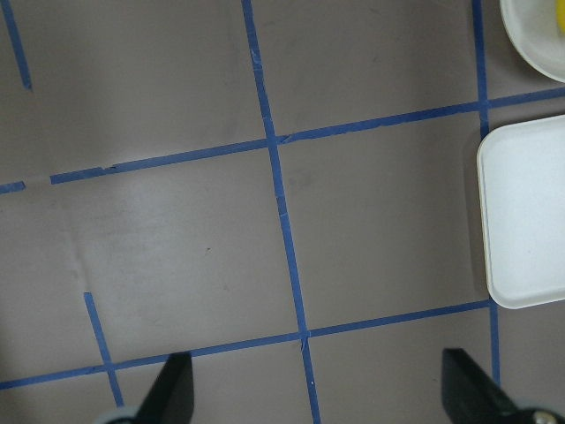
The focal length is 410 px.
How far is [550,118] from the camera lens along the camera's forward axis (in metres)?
0.450

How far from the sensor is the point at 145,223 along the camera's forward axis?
47.2 centimetres

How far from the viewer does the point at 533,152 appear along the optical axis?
464 mm

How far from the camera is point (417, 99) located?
0.449 metres

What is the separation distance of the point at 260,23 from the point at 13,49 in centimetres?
26.1

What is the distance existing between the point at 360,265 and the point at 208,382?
243 millimetres

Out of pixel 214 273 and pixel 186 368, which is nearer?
pixel 186 368

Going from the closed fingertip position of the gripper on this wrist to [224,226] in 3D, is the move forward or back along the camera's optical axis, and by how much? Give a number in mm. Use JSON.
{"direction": "forward", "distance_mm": 315}

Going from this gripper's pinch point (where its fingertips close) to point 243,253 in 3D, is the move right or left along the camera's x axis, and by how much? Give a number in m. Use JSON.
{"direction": "left", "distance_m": 0.060}

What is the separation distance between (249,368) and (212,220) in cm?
19.7

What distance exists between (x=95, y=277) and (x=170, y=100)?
22.6 cm

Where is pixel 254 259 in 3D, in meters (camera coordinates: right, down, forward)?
(-0.035, 0.056, 0.486)

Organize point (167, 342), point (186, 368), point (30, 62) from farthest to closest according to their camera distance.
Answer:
point (167, 342) > point (30, 62) > point (186, 368)

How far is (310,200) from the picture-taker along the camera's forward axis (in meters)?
0.472

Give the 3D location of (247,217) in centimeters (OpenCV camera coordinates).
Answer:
(-4.2, 0.7, 47.4)

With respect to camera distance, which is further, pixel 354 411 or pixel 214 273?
pixel 354 411

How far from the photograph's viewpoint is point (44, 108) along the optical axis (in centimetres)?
44.1

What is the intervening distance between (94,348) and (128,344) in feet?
0.138

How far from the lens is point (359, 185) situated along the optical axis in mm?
469

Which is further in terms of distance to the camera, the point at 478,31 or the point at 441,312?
the point at 441,312

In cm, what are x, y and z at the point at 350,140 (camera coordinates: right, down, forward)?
(7.4, -8.0, 45.7)

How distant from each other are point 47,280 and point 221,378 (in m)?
0.241

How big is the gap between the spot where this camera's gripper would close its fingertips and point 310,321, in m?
0.354

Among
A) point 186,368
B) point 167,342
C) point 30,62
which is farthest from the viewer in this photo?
point 167,342

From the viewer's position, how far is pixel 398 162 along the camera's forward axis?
0.464 meters

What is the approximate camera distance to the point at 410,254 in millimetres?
490

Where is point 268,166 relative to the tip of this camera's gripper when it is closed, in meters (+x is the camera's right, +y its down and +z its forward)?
(-0.029, -0.109, 0.301)
